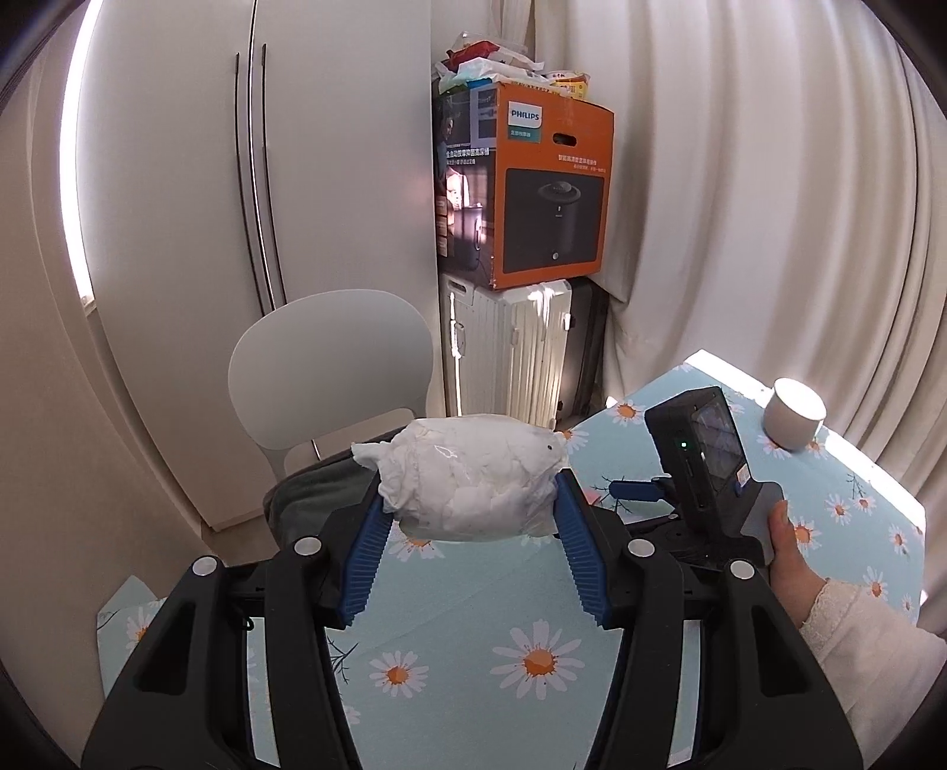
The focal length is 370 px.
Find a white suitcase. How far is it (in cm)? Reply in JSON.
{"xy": [504, 340], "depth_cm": 97.0}
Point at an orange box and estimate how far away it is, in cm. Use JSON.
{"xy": [521, 156], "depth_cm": 72.8}
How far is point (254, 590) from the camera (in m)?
0.06
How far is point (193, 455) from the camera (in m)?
0.85
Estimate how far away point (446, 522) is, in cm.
9.9
